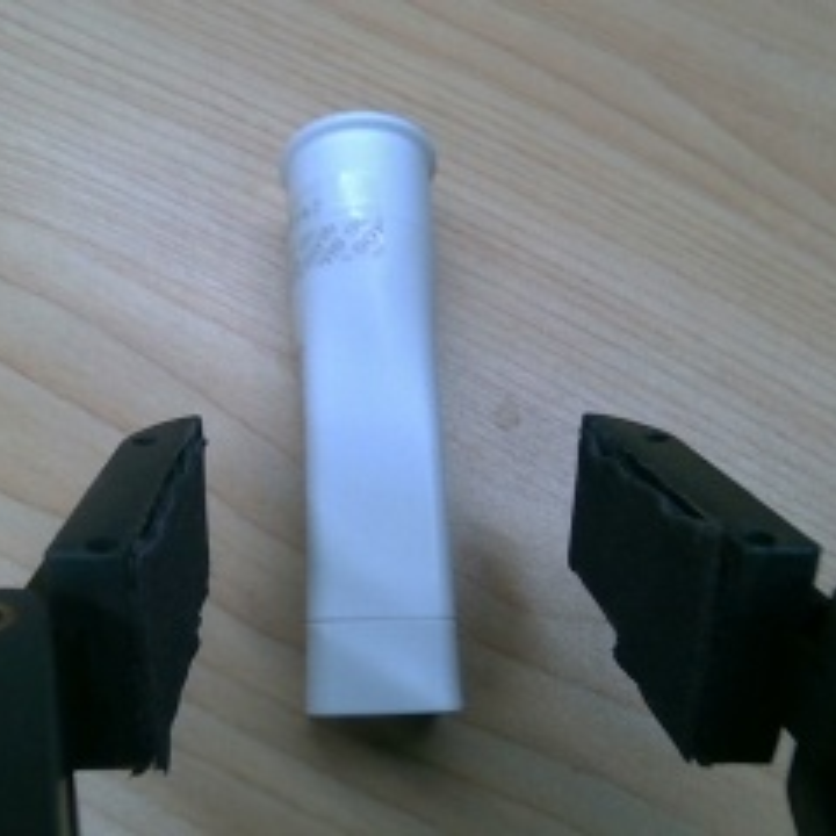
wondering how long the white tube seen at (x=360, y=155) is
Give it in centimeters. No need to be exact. Estimated 9 cm.
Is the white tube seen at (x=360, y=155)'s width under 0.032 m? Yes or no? yes
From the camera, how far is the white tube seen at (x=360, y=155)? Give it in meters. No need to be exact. It's roughly 0.12 m from the lens.
